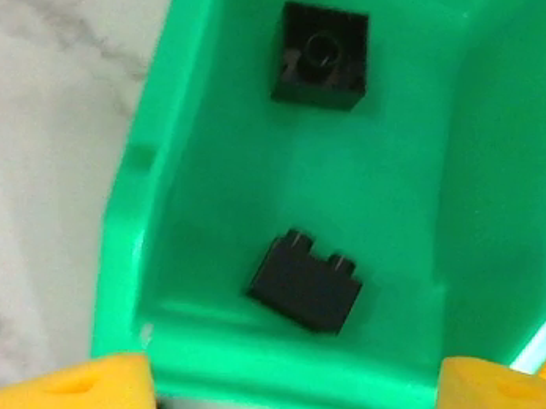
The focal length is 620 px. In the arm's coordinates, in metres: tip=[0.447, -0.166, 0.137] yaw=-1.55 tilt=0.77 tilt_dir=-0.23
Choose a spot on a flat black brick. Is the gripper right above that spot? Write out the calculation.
Flat black brick: at (302, 282)
Spot straight below the gripper: (229, 362)
Offset right in the image ≈ 0.023 m
Offset up in the image ≈ 0.024 m
Image right, in the arm's axes = (cos(yaw), sin(yaw)) = (cos(-1.55), sin(-1.55)) = (0.021, -1.000)
Image up, in the arm's axes = (-sin(yaw), cos(yaw)) = (1.000, 0.021)
Move = offset right × image right + offset up × image up = 0.023 × (0.021, -1.000) + 0.024 × (1.000, 0.021) = (0.024, -0.022) m
Goal = tip + move = (0.447, -0.166) + (0.024, -0.022) = (0.471, -0.188) m
Distance to move = √(0.024² + (-0.022)²) = 0.033 m
Lined up (within 0.02 m)? 0.033 ≥ 0.02, so no
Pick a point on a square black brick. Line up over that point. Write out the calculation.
Square black brick: at (323, 57)
Spot straight below the gripper: (229, 362)
Offset right in the image ≈ 0.034 m
Offset up in the image ≈ 0.106 m
Image right, in the arm's axes = (cos(yaw), sin(yaw)) = (cos(-1.55), sin(-1.55)) = (0.021, -1.000)
Image up, in the arm's axes = (-sin(yaw), cos(yaw)) = (1.000, 0.021)
Move = offset right × image right + offset up × image up = 0.034 × (0.021, -1.000) + 0.106 × (1.000, 0.021) = (0.107, -0.032) m
Goal = tip + move = (0.447, -0.166) + (0.107, -0.032) = (0.554, -0.198) m
Distance to move = √(0.107² + (-0.032)²) = 0.112 m
Lined up to begin with (within 0.02 m)? 0.112 ≥ 0.02, so no
